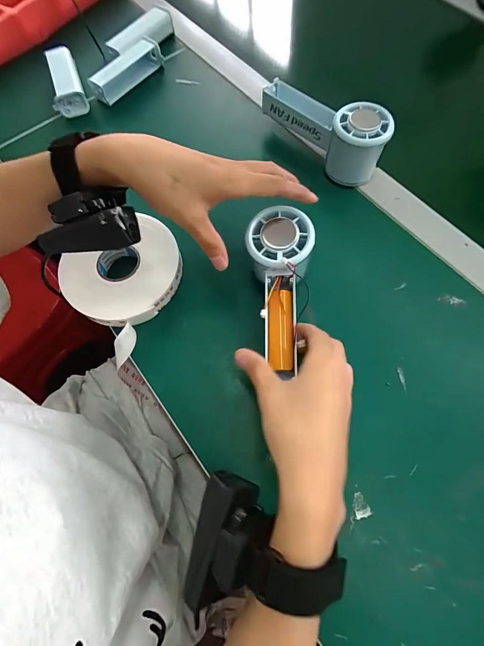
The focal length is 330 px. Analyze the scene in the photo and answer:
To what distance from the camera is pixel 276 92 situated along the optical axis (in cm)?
36.2

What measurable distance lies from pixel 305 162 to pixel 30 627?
0.451m

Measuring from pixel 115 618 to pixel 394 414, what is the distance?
24.7 cm

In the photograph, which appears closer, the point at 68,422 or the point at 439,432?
the point at 439,432

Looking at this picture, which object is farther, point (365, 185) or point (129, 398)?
point (129, 398)

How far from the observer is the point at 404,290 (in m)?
0.318

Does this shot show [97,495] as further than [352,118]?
No

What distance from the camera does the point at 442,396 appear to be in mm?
282

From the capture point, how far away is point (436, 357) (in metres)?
0.294

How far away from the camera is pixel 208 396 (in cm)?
29.5

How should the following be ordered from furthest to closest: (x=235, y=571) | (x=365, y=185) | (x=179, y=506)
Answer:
1. (x=179, y=506)
2. (x=365, y=185)
3. (x=235, y=571)

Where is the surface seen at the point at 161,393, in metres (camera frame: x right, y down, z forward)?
(-0.073, 0.063, 0.297)

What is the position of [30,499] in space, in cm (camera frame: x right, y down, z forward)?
(-12.5, 10.4, 19.5)

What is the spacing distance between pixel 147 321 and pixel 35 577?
7.86 inches

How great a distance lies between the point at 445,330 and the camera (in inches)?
11.95

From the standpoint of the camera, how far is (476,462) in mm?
262

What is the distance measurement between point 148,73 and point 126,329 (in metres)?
0.374

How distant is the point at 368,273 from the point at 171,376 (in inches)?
8.61

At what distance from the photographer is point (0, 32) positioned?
45.2 centimetres

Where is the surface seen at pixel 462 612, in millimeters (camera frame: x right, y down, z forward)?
(152, 199, 228)

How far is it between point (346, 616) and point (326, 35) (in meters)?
0.903

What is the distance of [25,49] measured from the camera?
0.463 m

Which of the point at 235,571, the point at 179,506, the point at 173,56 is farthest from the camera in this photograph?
the point at 173,56
